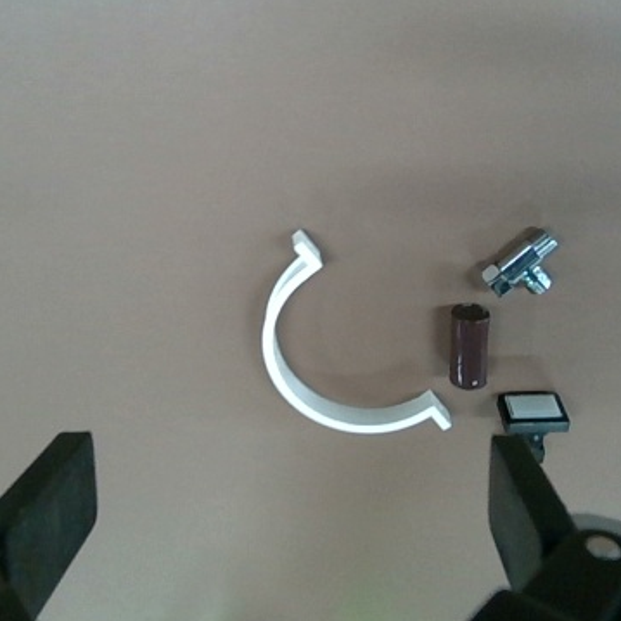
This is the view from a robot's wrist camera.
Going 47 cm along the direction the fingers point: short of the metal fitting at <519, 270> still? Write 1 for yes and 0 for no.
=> 0
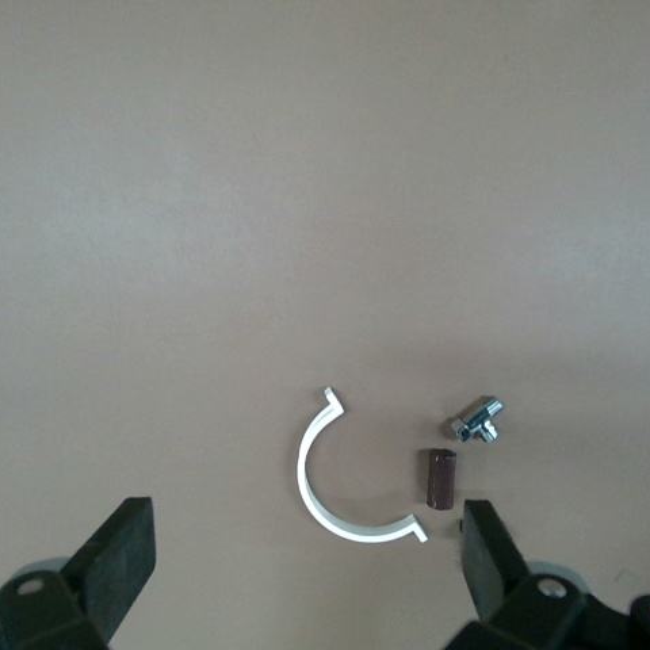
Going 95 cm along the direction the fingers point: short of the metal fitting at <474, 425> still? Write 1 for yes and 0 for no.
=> 0
